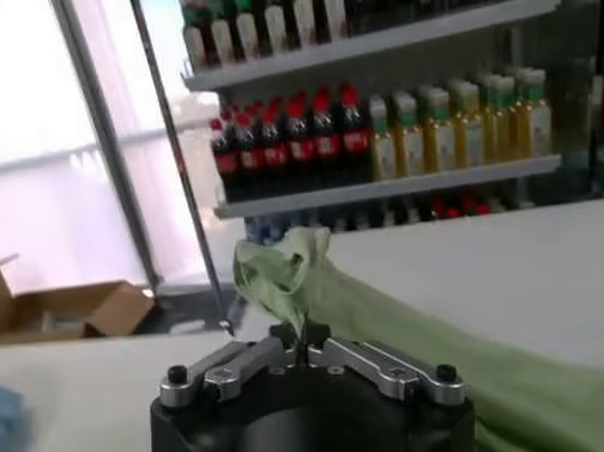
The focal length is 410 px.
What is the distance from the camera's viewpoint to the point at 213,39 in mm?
1037

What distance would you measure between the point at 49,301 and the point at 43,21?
4.404 ft

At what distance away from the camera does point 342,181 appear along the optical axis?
1102 mm

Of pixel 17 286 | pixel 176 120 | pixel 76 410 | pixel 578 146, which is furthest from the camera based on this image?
pixel 17 286

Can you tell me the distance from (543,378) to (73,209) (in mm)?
2095

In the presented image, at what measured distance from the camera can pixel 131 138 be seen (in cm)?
178.2

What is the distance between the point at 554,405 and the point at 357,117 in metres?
0.856

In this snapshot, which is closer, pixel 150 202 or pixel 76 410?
pixel 76 410

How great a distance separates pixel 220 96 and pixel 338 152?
543 millimetres

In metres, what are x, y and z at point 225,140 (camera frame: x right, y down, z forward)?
(-0.208, -0.231, 1.092)

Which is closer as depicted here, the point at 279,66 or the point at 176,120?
the point at 279,66

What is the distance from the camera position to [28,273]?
6.850 feet

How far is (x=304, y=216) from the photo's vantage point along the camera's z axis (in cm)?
130.6

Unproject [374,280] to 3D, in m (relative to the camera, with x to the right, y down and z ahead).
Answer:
(0.088, 0.068, 0.507)

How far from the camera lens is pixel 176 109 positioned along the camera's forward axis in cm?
160.7

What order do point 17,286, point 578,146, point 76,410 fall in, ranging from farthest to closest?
point 17,286
point 578,146
point 76,410

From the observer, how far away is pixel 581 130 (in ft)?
3.089

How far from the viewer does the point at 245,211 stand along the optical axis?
1138 millimetres

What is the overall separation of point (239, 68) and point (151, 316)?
1.443 m

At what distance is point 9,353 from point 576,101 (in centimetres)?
116.1

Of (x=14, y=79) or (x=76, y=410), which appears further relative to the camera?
(x=14, y=79)

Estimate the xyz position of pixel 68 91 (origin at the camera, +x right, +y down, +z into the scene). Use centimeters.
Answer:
(-102.7, -59.1, 171.3)

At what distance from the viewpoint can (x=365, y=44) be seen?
98.8cm
